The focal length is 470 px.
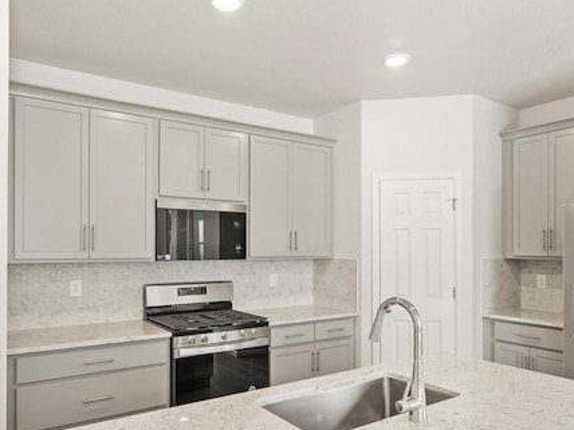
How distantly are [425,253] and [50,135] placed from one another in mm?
2875

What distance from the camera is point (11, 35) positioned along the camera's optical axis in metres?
2.80

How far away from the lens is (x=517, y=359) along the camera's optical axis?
356cm

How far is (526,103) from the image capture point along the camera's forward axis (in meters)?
4.14

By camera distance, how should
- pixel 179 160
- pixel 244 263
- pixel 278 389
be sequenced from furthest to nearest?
pixel 244 263, pixel 179 160, pixel 278 389

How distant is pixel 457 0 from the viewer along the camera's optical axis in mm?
2480

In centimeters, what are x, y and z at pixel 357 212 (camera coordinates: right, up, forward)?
(60, 1, 402)

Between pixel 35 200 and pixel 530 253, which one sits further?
pixel 530 253

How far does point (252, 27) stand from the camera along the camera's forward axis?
274 centimetres

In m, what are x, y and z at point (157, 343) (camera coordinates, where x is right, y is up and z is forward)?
(-0.82, -0.82, 2.88)

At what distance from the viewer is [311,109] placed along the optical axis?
4296 mm

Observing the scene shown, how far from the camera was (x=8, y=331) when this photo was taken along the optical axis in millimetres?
2899

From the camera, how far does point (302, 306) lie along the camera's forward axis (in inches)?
170

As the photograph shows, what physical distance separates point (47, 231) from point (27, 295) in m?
0.53

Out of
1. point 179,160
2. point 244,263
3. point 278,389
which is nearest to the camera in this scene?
point 278,389

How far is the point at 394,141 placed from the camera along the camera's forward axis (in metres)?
4.00

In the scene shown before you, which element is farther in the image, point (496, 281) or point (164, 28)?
point (496, 281)

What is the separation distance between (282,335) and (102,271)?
1400mm

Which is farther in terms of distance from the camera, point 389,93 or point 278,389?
point 389,93

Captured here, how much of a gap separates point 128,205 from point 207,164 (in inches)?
26.8

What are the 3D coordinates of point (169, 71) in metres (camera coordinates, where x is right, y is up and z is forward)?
(-0.83, 1.01, 3.37)

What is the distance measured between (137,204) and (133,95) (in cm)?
94

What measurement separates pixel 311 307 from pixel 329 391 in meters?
2.53
